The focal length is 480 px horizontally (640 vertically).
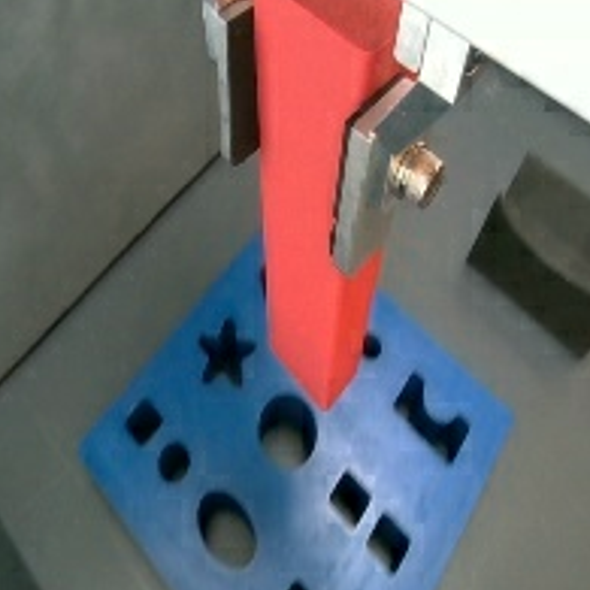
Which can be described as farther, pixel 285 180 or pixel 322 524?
pixel 322 524

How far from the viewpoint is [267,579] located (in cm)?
30.6

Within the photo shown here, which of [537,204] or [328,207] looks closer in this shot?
[328,207]

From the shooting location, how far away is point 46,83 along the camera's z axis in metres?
0.394

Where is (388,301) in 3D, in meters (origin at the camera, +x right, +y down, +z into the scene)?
(0.076, 0.004, 0.392)

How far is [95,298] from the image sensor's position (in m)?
0.434

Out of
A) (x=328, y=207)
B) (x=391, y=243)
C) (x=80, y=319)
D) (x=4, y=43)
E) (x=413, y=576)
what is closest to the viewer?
(x=328, y=207)

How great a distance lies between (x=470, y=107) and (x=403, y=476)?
364mm

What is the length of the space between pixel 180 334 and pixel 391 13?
288 mm

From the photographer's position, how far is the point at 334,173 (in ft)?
0.454

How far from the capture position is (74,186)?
417 mm

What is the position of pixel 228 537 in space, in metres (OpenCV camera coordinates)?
(-0.051, 0.139, 0.361)

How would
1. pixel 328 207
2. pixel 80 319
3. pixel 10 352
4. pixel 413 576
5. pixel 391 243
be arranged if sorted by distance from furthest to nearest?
1. pixel 391 243
2. pixel 80 319
3. pixel 10 352
4. pixel 413 576
5. pixel 328 207

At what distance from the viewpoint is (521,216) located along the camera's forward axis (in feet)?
1.612

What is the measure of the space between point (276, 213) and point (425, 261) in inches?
12.76

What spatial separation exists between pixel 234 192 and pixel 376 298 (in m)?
0.183

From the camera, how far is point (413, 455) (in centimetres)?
34.3

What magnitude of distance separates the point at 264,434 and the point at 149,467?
0.096m

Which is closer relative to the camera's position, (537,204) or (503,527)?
(503,527)

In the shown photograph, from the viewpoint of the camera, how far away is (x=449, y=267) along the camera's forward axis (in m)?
0.469

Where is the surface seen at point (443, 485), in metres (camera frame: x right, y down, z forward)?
(0.103, 0.100, 0.336)

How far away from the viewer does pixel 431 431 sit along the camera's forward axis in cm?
37.2

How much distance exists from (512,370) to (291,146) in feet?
1.158
